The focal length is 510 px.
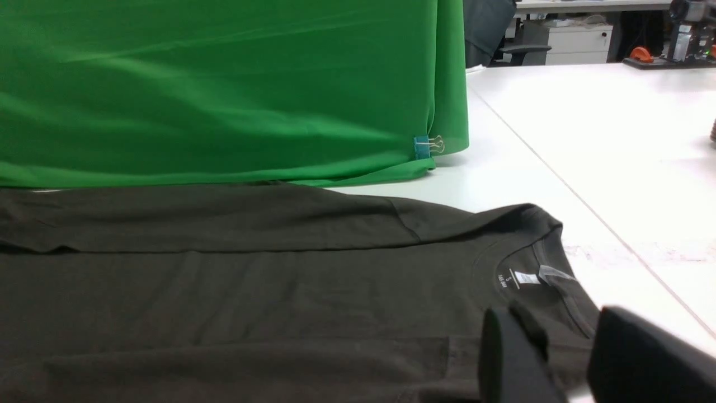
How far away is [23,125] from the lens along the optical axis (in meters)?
0.66

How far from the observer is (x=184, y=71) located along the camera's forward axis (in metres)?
0.63

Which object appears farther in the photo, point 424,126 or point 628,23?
point 628,23

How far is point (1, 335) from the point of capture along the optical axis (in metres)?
0.42

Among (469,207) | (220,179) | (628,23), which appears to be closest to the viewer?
(469,207)

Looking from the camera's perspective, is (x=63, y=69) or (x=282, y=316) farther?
(x=63, y=69)

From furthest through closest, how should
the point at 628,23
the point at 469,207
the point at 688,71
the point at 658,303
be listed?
1. the point at 628,23
2. the point at 688,71
3. the point at 469,207
4. the point at 658,303

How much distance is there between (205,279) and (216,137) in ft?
0.81

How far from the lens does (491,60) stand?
4.565 ft

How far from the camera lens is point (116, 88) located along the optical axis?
63.8 cm

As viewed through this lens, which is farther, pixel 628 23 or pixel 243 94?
pixel 628 23

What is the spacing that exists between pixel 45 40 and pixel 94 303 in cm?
36.1

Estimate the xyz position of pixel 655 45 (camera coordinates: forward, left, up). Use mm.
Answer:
(2852, -1610, 925)

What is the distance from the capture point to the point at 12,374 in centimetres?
37.3

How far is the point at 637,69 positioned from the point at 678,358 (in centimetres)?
132.9

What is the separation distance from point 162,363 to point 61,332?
0.12m

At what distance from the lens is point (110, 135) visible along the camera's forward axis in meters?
0.67

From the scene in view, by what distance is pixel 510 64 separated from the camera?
87.74 inches

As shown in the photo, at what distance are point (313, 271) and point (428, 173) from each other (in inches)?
10.53

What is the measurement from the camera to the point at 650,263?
0.47 meters

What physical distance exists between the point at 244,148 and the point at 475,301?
386 mm

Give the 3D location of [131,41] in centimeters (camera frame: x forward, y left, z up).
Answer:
(61.8, 28.6, 20.5)

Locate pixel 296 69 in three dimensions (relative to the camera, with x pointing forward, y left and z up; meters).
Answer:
(0.634, 0.090, 0.176)
